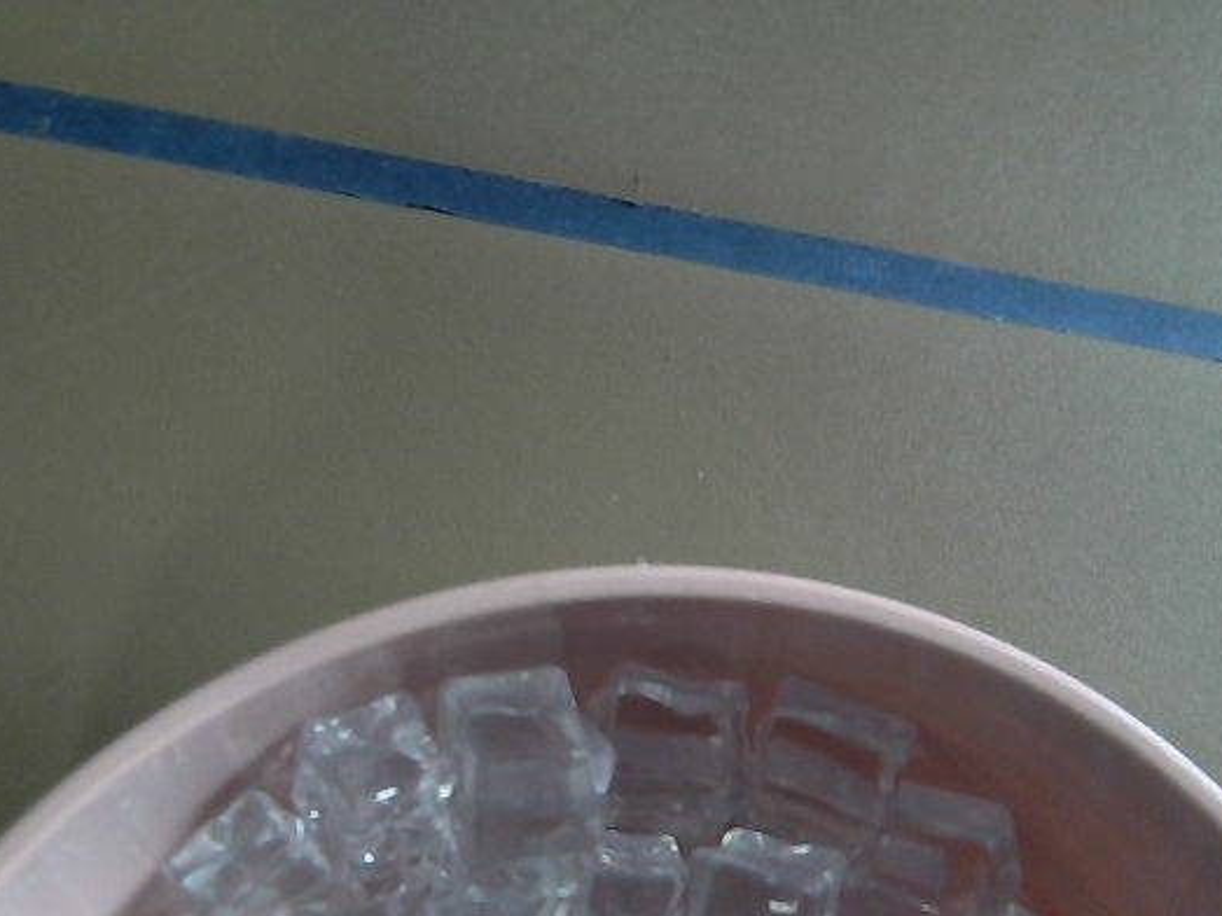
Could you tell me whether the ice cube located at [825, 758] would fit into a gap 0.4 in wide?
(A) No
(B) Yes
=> (A)
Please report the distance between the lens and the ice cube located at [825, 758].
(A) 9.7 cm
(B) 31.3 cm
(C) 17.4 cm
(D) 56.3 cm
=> (C)
